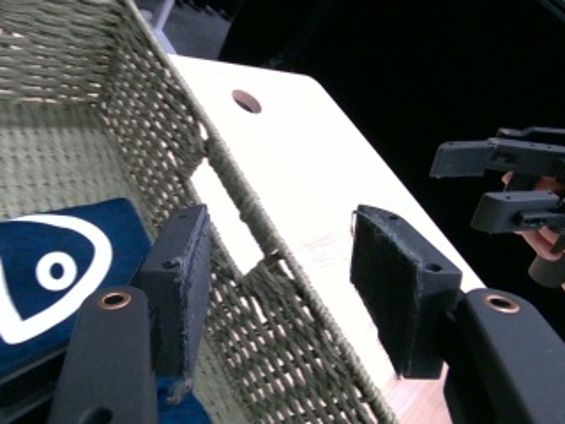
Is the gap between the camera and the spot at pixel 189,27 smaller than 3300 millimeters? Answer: yes
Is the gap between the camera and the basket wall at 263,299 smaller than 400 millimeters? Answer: yes
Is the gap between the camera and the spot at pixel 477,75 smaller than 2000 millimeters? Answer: yes
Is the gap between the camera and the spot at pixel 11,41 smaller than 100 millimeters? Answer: no
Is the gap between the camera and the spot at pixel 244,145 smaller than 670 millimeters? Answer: yes
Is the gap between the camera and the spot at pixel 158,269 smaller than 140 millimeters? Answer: yes
